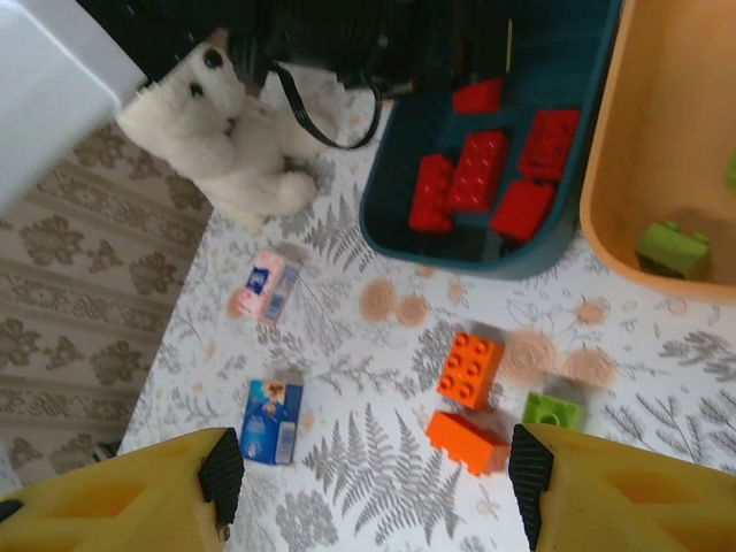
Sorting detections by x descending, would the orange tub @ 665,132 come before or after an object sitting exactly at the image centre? before
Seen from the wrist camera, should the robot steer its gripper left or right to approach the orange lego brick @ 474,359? right
